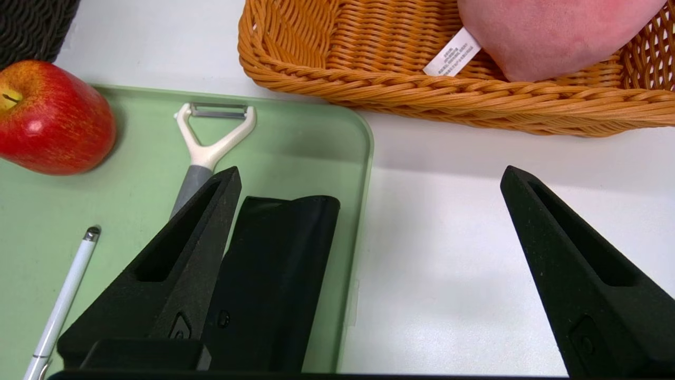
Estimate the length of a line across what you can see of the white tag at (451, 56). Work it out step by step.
Physical size ≈ 2.1 cm
Edge pixels: (442, 48), (463, 67)
Size in the image = √((463 − 442)² + (67 − 48)²) = 28 px
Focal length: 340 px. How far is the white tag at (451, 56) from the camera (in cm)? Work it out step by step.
Distance from the camera = focal length × physical size ÷ size in the image = 340 × 2.1 ÷ 28 = 25.5 cm
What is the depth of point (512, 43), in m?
0.22
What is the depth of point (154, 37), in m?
0.33
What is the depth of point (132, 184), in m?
0.28
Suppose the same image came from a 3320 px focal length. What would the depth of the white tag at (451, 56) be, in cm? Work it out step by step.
Distance from the camera = focal length × physical size ÷ size in the image = 3320 × 2.1 ÷ 28 = 249.0 cm
